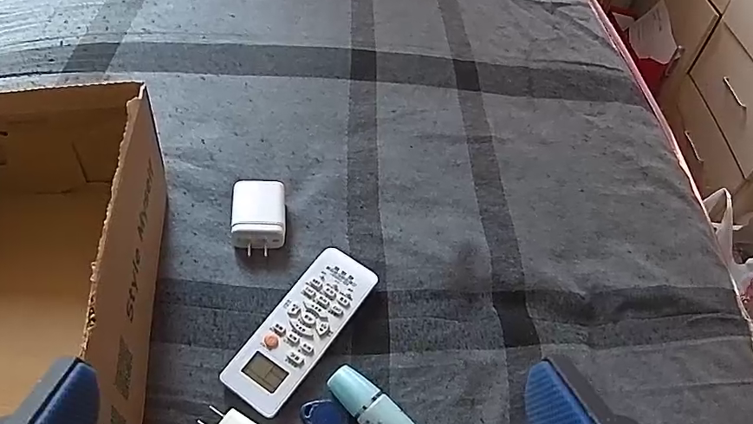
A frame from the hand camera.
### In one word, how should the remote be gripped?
Gently

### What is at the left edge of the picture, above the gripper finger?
It is an open cardboard box.

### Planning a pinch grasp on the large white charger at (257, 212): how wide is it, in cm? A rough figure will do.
4

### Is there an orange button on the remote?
Yes, there is.

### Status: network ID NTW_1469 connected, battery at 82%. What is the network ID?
NTW_1469

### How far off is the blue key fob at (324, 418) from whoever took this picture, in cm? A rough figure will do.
34

